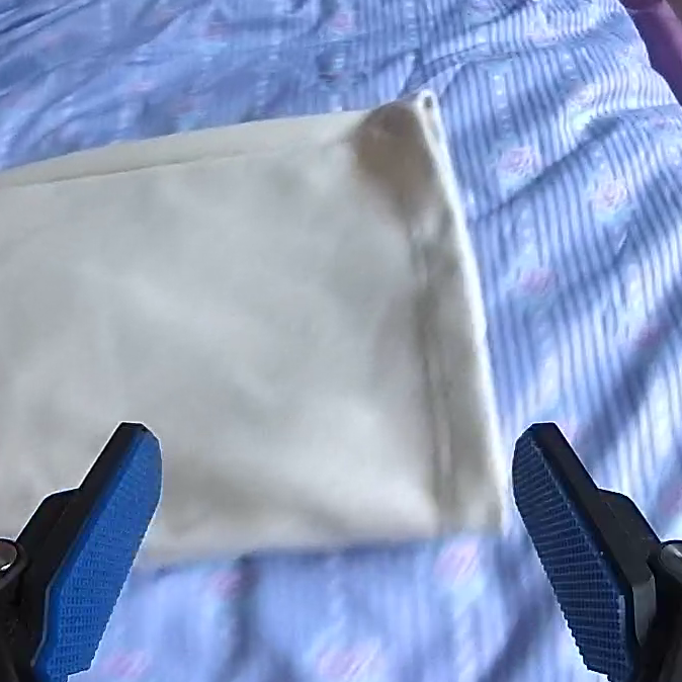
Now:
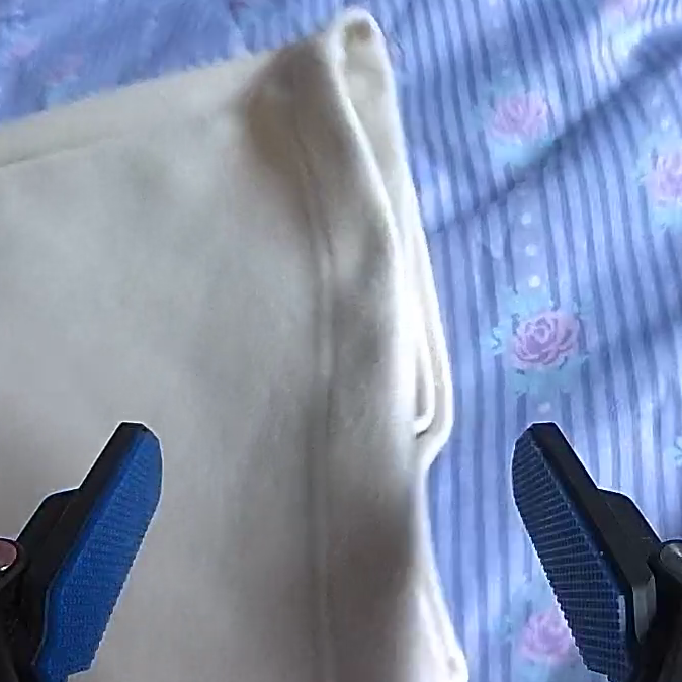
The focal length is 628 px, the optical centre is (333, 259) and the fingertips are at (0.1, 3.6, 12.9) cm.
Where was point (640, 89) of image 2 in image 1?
[588, 147]
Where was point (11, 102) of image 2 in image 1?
[138, 126]
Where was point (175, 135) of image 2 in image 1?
[308, 154]
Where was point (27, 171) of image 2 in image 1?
[181, 171]
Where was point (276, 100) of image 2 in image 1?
[381, 139]
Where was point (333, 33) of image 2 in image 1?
[417, 100]
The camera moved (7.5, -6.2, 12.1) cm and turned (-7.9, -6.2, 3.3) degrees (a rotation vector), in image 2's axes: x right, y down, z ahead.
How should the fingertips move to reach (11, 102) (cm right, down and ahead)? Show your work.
Match in image 1: (138, 126)
Lens distortion: too large to triangulate
Depth ≈ 29.3 cm
Right of the camera ≈ -17.0 cm
Down from the camera ≈ -8.3 cm
From the fingertips = (right, down, depth) - fingertips = (-17.0, -8.3, 29.3) - (0.1, 3.6, 12.9) = (-17.1, -11.9, 16.4) cm
Between the fingers? no
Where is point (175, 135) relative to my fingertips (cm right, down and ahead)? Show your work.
Match in image 1: (308, 154)
Lens distortion: small
Corrected for the turn = (308, 154) rotated by (7.9, 6.2, -3.3) degrees = (368, 62)
Shift in x = 368 - 175 = 193 px
Pixels from centre = 368 - 333 = 35 px
Depth = (focal length * move right - pixels from centre * move ahead) / shift = (628 * 7.5 - 35 * 12.1) / 193 = (4710 - 423.5) / 193 = 4286.5 / 193 = 22.2 cm
Right of the camera ≈ -5.8 cm
Down from the camera ≈ -4.6 cm
From the fingertips = (right, down, depth) - fingertips = (-5.8, -4.6, 22.2) - (0.1, 3.6, 12.9) = (-5.9, -8.2, 9.3) cm
Between the fingers? no
